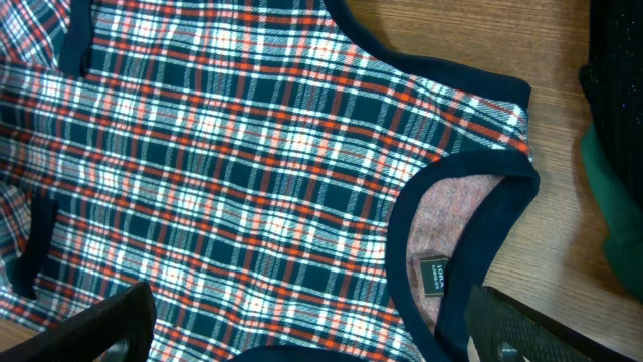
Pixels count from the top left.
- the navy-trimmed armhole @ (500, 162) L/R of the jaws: right
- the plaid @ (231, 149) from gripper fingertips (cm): 21.4
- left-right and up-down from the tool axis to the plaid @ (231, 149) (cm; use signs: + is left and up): [7.7, -2.3]
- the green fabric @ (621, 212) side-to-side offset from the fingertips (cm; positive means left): -21.1
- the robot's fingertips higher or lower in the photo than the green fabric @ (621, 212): lower
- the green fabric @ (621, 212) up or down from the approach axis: down
